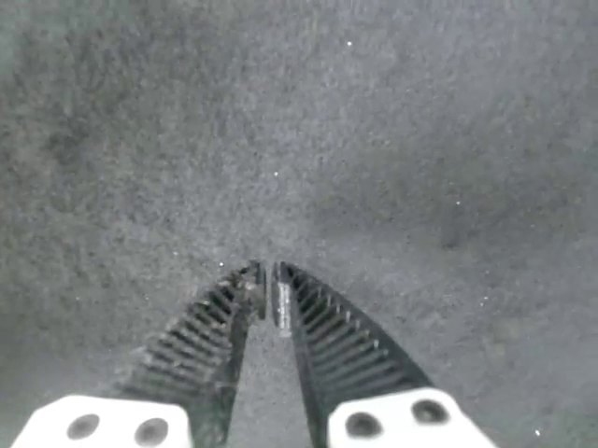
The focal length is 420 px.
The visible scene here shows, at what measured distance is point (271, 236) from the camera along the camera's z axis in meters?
0.140

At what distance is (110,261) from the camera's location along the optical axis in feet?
0.487

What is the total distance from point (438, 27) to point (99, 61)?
91 mm

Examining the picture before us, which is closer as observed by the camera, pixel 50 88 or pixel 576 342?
pixel 50 88

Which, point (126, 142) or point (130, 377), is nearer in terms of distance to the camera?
point (130, 377)

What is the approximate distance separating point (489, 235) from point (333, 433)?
9.0 centimetres

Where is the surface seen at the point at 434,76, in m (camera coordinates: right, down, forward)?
(0.038, -0.038, 0.115)

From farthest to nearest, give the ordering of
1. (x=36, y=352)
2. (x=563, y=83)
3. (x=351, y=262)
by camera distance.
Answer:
(x=36, y=352) > (x=351, y=262) > (x=563, y=83)

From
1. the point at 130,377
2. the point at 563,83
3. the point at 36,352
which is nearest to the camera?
the point at 130,377

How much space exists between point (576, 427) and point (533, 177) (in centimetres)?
11.9

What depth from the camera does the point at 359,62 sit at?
11.4cm

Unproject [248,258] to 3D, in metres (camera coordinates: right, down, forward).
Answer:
(-0.015, 0.014, 0.145)

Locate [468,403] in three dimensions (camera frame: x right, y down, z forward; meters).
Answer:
(0.070, 0.075, 0.171)

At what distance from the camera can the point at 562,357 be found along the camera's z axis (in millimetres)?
158

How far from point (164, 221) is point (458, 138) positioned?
95 mm

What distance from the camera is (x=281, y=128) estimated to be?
12.4cm

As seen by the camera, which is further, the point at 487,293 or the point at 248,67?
the point at 487,293

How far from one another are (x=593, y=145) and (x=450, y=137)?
4.1 centimetres

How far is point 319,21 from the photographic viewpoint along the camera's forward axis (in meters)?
0.110

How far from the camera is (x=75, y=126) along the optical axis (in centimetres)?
12.7

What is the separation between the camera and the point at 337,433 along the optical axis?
0.072m

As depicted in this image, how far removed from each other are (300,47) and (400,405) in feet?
0.293

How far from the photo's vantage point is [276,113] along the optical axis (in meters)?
0.122
